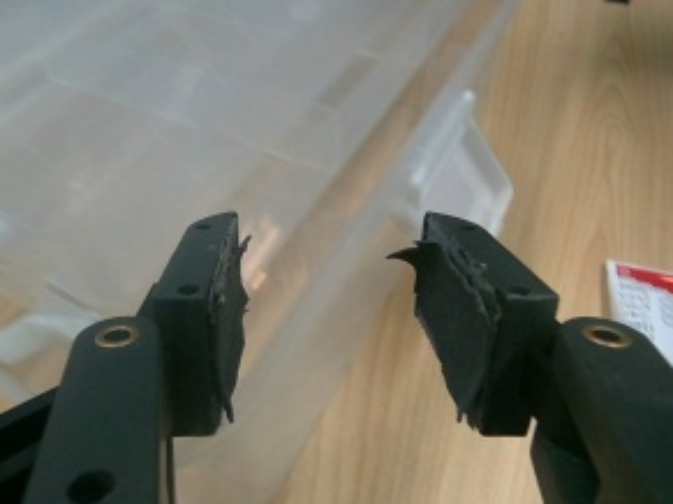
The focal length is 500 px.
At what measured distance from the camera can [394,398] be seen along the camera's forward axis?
234 millimetres

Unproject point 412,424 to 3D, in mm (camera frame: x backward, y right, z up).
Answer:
(-226, 34, -77)

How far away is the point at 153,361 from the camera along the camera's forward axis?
6.9 cm

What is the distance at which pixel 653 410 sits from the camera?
64 mm

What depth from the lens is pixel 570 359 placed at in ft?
0.243

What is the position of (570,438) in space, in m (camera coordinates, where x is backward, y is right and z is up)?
(-0.076, 0.034, -0.027)

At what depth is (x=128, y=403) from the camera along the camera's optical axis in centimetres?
6.1

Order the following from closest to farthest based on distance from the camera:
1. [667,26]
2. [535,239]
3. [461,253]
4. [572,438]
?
1. [572,438]
2. [461,253]
3. [535,239]
4. [667,26]

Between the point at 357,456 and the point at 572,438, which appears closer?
the point at 572,438

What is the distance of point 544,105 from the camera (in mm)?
386

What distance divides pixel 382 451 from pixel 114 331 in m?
0.170

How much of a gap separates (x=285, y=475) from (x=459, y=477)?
0.072m

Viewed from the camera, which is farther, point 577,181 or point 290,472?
point 577,181

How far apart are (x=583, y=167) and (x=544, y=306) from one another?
11.50 inches

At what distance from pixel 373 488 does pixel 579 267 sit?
0.165 meters

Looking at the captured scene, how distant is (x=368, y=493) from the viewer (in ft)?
0.677

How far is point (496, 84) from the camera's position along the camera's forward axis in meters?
0.407

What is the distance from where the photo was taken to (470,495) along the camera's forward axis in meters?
0.207

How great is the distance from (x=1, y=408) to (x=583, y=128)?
39.7cm

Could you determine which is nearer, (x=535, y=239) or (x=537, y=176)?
(x=535, y=239)

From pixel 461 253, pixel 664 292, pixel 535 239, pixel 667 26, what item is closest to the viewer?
pixel 461 253

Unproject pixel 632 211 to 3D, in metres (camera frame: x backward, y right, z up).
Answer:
(-0.311, 0.173, 0.024)

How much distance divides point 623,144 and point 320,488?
299 millimetres
